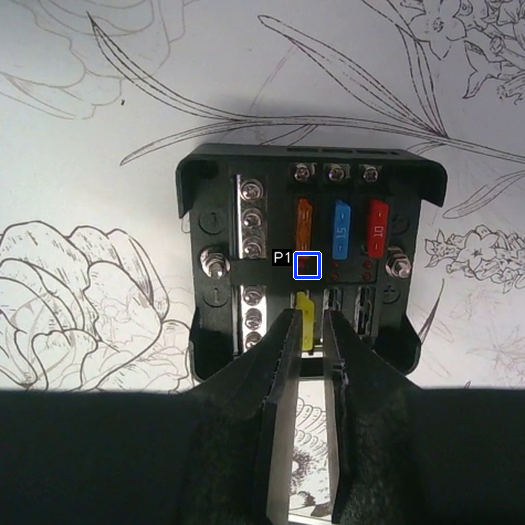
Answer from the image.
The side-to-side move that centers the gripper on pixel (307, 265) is 0.2cm right.
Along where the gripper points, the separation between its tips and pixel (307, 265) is 2.0cm.
